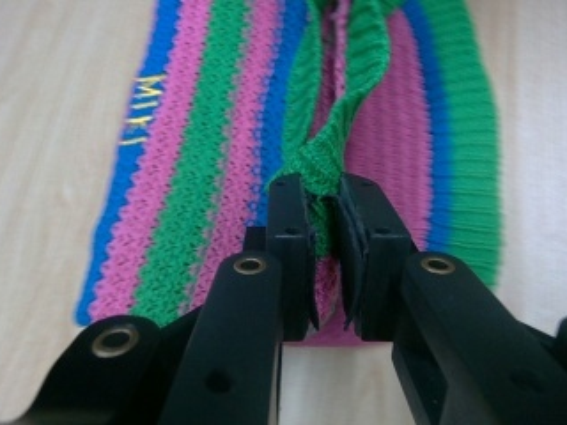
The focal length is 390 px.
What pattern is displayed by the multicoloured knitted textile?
Striped

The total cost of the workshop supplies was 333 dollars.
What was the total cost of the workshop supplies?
333 dollars

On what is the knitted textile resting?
On a pale, wood-like surface

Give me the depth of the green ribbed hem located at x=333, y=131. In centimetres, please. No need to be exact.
12 cm.

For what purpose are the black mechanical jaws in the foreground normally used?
They are normally used for gripping and holding objects.

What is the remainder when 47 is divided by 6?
The remainder is 5

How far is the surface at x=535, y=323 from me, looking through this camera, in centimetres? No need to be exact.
12 cm.

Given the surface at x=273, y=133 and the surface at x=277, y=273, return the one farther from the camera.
The surface at x=273, y=133.

